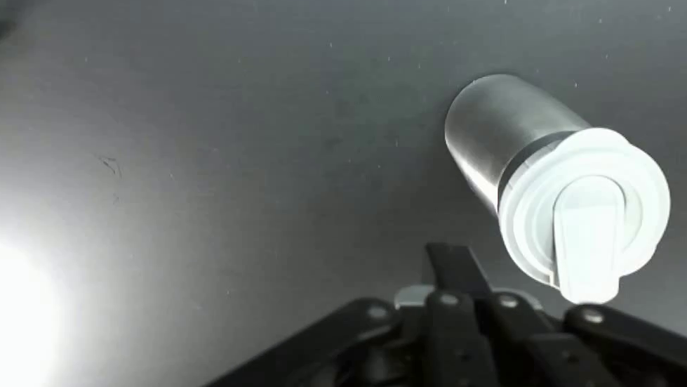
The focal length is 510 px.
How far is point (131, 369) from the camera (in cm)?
62.7
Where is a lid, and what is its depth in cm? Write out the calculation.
Position in the image: (583, 208)
Opposite edges: (535, 278), (633, 146)
Size in pixels = sqrt((633 - 535)^2 + (278 - 146)^2) = 164 px
Real size ≈ 8.6 cm
Depth = focal length * real size / size in pixels = 510 * 8.6 / 164 = 26.7 cm
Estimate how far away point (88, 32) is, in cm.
47.7
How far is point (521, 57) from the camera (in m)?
0.474
